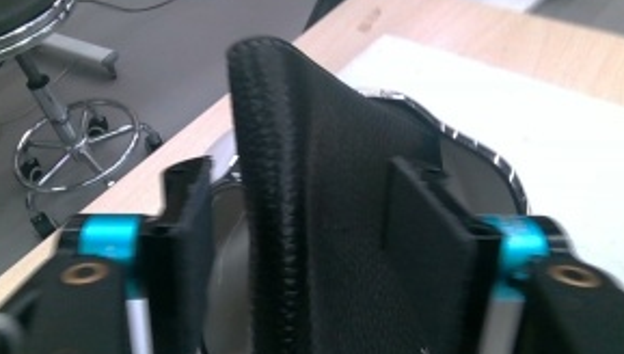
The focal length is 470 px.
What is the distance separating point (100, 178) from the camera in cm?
108.8

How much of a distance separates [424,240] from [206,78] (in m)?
1.427

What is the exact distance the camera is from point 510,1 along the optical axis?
1.574m

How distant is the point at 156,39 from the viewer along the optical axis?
1.601 metres

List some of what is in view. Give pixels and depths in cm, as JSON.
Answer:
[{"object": "black leather wallet", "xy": [331, 257], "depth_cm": 12.1}, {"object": "shiny bowl", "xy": [495, 162], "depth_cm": 18.5}]

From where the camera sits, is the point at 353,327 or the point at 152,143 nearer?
the point at 353,327

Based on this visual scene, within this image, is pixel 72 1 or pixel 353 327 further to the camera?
pixel 72 1

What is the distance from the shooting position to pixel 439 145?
19.0 centimetres

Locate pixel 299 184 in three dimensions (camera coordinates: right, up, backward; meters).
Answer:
(-0.003, -0.002, -0.105)

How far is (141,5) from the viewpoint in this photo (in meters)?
1.776

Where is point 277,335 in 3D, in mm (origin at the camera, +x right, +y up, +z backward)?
(-7, -30, -86)

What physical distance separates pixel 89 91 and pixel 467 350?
1563 millimetres

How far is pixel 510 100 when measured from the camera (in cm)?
33.9

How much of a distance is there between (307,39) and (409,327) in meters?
0.348

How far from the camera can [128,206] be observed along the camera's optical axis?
12.15 inches

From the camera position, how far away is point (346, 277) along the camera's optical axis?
0.115 meters

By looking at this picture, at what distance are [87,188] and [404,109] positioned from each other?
1094 mm
